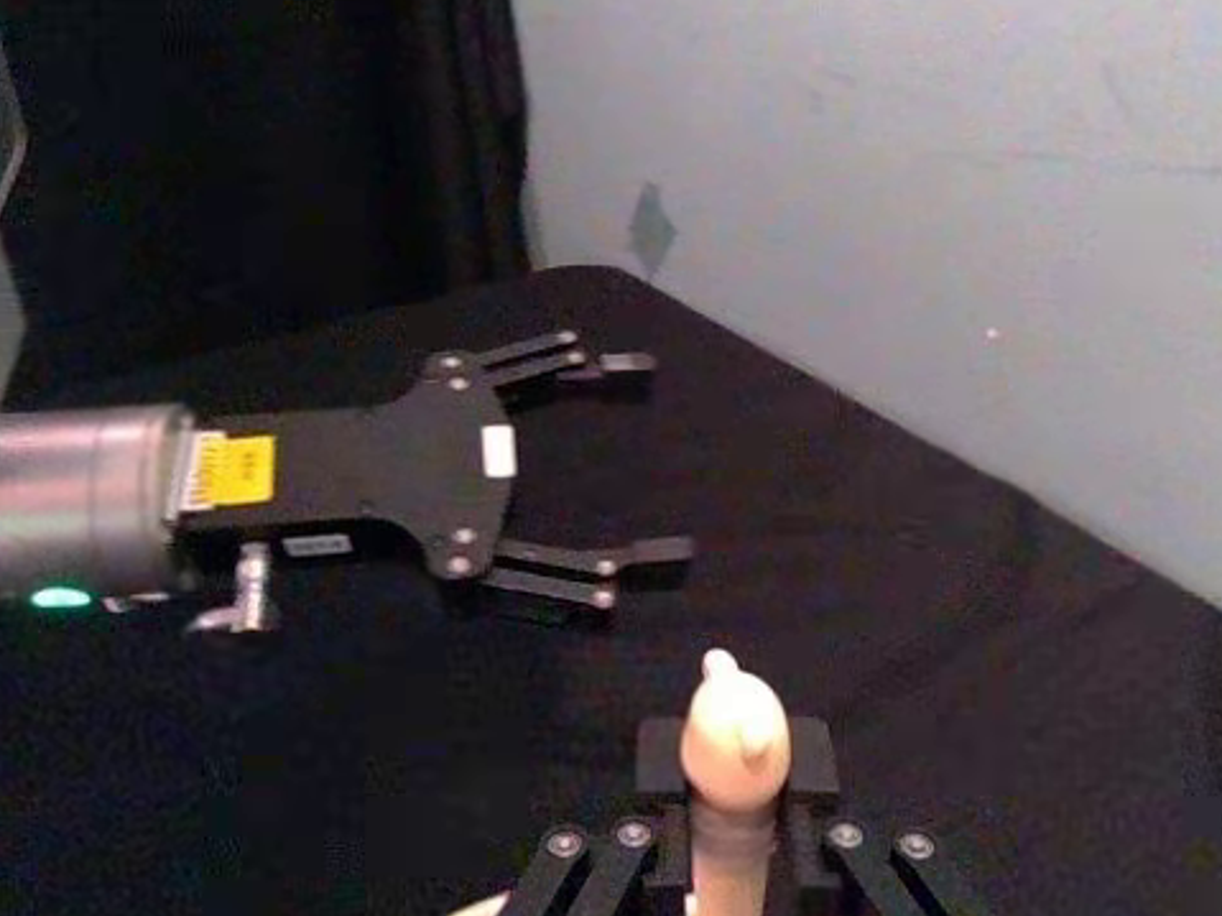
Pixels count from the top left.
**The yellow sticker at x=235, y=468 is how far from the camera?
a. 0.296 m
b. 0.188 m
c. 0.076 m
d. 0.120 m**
a

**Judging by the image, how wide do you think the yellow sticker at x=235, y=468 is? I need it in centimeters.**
2.3 cm

